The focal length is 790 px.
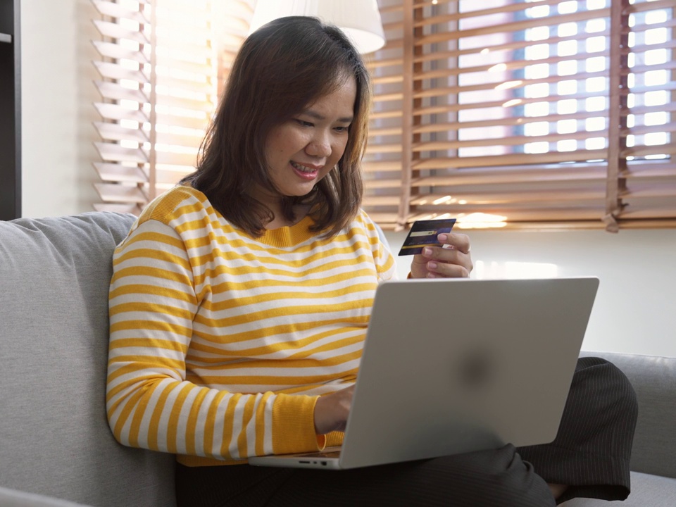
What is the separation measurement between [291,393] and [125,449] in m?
0.24

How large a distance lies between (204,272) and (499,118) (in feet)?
4.99

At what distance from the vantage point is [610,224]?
83.7 inches

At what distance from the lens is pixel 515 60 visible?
2.39m

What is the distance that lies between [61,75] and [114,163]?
0.93 ft

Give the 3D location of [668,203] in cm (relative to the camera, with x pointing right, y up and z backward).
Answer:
(89, 14, -213)

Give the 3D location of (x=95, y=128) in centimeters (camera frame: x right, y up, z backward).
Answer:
(-67, 35, -220)

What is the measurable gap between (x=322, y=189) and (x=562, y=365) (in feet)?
1.85

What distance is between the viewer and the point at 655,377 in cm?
150

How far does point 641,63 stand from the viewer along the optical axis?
2.21 meters

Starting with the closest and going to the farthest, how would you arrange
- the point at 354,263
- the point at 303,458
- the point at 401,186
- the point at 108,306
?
the point at 303,458
the point at 108,306
the point at 354,263
the point at 401,186

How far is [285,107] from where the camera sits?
1.24 meters

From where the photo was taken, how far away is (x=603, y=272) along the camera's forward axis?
222 cm

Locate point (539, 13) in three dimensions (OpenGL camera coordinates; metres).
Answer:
(0.61, 0.72, -2.39)

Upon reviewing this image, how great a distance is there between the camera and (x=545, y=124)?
7.97 feet

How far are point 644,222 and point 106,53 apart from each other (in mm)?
1517

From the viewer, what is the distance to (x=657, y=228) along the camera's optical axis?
210 cm

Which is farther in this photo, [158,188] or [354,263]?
[158,188]

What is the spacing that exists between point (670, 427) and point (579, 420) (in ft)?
1.34

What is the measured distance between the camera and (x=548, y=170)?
2326 millimetres

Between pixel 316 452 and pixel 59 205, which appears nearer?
pixel 316 452

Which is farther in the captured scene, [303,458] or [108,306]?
[108,306]

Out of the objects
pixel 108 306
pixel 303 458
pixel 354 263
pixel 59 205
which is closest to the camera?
pixel 303 458
